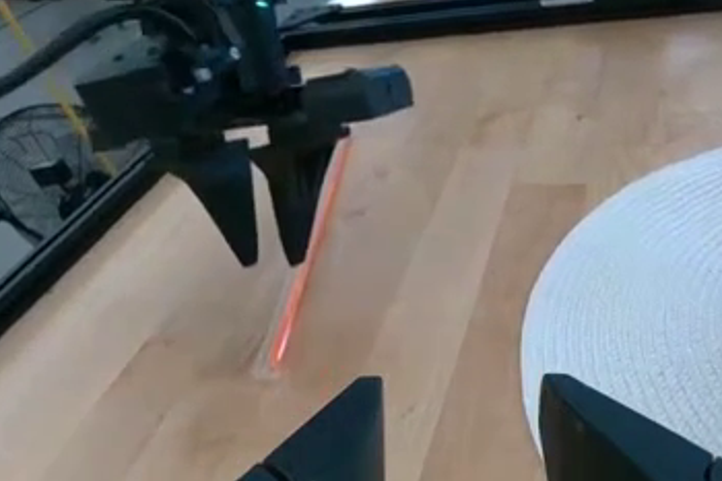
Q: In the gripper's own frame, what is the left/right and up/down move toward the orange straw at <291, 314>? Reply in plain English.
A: To line the gripper up with the orange straw at <291, 314> in its own frame, it should move 7.1 cm to the left and 9.4 cm down.
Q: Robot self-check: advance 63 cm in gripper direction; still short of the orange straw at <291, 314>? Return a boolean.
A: False
